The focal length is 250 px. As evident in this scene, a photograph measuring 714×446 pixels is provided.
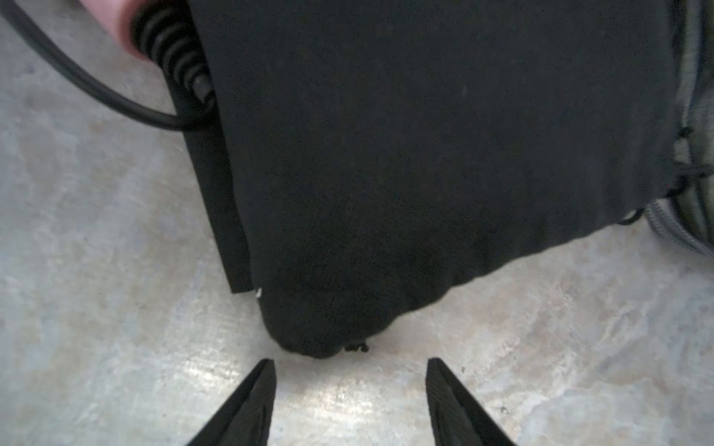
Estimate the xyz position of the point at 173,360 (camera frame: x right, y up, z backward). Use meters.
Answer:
(-0.077, -0.054, -0.108)

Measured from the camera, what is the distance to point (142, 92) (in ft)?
0.352

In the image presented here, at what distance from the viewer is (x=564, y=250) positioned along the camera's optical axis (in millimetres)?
148

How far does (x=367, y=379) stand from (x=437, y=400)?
0.050m

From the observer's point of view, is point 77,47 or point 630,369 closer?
point 77,47

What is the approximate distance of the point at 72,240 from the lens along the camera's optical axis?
0.333 ft

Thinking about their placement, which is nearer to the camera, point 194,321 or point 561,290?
point 194,321

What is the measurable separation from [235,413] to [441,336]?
10.2 cm

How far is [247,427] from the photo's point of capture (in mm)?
68

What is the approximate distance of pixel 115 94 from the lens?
0.307ft

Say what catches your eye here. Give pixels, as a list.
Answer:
- black pouch (425,154)

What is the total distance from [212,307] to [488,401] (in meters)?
0.150

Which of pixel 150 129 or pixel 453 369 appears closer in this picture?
pixel 150 129

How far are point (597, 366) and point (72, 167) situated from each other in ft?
0.943

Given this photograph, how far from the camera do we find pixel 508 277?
0.140 meters

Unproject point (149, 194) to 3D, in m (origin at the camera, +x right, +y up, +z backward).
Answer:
(-0.087, 0.013, -0.107)

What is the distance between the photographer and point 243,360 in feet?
0.370

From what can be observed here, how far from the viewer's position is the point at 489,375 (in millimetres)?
137
